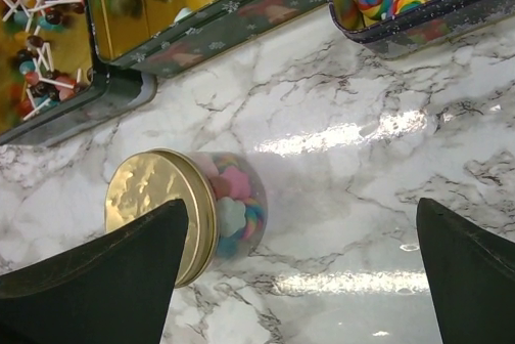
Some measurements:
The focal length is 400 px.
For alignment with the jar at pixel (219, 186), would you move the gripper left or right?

Left, no doubt.

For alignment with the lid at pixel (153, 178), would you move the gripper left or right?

Left, no doubt.

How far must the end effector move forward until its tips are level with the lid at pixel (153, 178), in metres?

Something like 0.060 metres.

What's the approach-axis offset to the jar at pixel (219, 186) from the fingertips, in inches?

2.4 inches forward.

